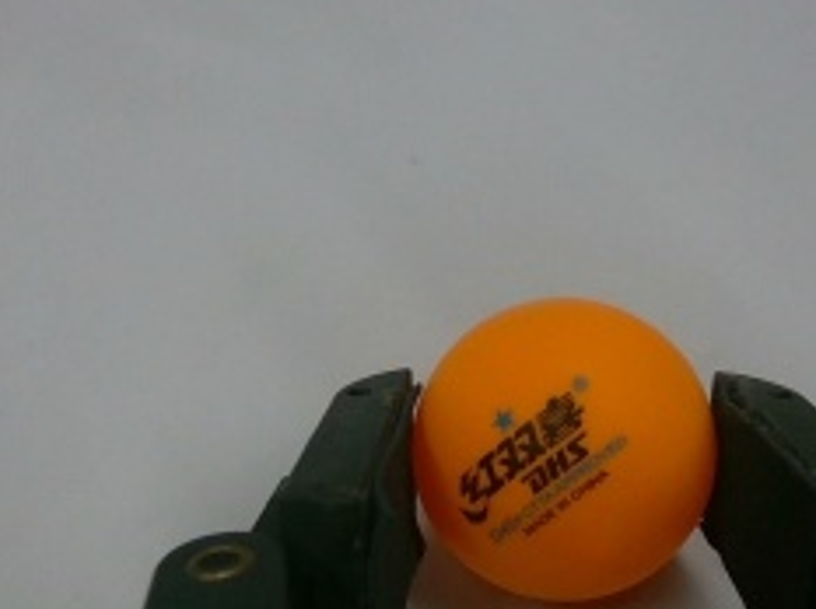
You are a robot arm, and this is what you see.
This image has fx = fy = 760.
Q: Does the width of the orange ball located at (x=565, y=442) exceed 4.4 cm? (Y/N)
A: N.
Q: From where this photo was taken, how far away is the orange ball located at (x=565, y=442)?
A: 72 mm.
